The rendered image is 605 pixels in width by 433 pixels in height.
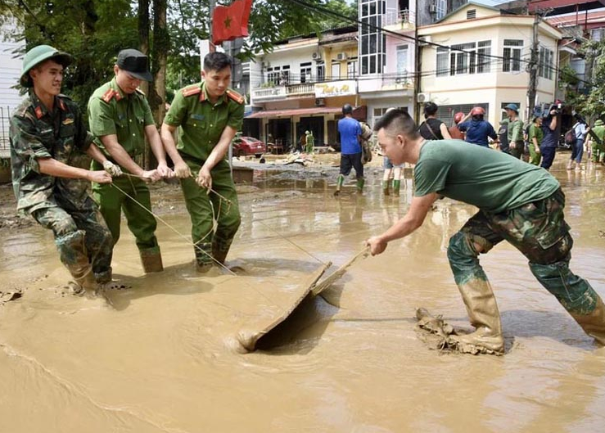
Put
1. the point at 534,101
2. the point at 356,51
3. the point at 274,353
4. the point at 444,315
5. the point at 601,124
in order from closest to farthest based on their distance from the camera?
1. the point at 274,353
2. the point at 444,315
3. the point at 601,124
4. the point at 534,101
5. the point at 356,51

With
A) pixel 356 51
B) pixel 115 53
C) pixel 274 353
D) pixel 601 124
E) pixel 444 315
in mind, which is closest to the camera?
pixel 274 353

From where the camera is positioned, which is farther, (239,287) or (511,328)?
(239,287)

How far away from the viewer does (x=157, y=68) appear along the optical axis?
12421mm

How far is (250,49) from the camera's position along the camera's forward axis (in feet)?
47.9

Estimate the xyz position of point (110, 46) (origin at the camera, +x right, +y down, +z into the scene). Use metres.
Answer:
(-4.22, -3.74, 12.44)

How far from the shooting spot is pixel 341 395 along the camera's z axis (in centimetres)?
259

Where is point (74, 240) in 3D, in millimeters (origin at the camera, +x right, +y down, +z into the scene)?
(-1484, 154, 3664)

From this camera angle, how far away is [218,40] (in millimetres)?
10399

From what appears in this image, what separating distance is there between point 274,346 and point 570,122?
117 ft

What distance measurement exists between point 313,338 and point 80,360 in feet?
4.26

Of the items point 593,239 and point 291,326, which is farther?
point 593,239

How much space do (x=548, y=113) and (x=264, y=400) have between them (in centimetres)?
1086

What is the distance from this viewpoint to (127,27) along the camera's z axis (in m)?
13.2

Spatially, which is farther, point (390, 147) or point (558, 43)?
point (558, 43)

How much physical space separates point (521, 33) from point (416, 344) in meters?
30.5

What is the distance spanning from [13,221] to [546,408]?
23.4ft

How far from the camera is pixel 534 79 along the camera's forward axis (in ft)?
95.5

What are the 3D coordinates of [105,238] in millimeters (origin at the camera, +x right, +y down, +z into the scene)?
(-1436, 161, 4108)

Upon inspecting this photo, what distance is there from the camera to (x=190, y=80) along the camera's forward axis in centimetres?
1642

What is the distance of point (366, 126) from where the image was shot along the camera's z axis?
11.0m

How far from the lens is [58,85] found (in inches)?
146

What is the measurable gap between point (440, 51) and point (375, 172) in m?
17.4
